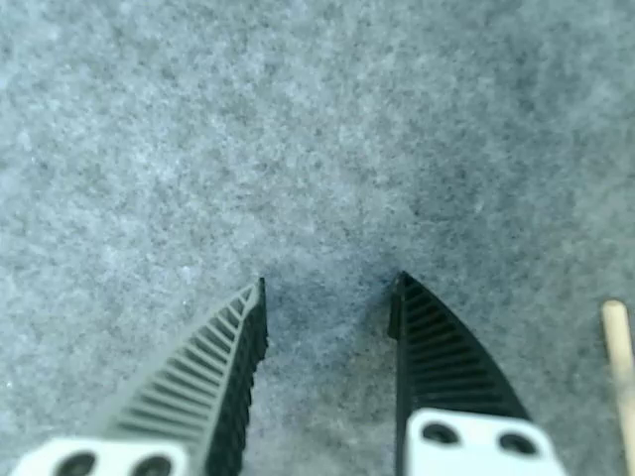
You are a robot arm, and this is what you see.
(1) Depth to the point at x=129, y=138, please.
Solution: about 0.106 m
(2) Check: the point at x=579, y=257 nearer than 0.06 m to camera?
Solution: no
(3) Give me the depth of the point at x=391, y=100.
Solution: about 0.102 m
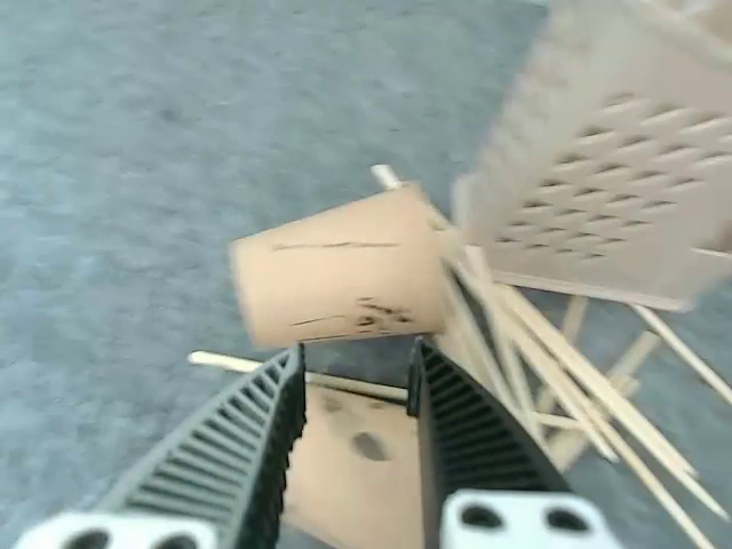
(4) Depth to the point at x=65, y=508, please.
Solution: about 0.218 m
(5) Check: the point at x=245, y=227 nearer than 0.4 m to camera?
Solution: yes
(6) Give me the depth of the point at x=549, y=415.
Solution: about 0.262 m
